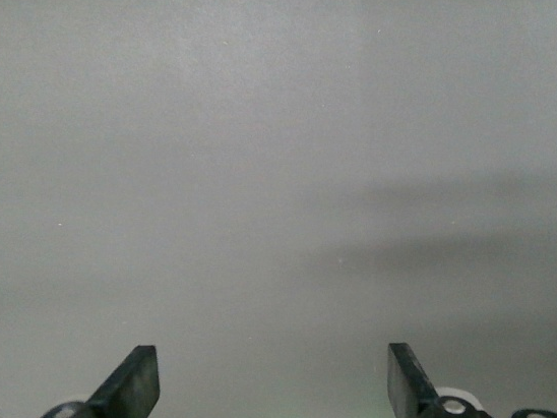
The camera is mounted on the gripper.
[request] what depth is point [93, 282] at
[reply] About 58.9 centimeters from the camera.
[request] Let me know the depth of point [556, 403].
[reply] About 56.5 centimeters from the camera.
[request] I'd like the distance from the camera to point [276, 316].
[reply] Around 57.3 centimeters.
[request] How far is it from point [93, 282] over to point [276, 316]?
[reply] Around 27.6 centimeters.
[request] What is the depth value of point [59, 25]?
[reply] Roughly 49.6 centimeters.
[request] How much is the distance from point [244, 354] to point [59, 25]?
[reply] It comes to 50.3 centimeters.
[request] What distance is point [331, 349] from the camera at?
[reply] 57.9 centimeters.
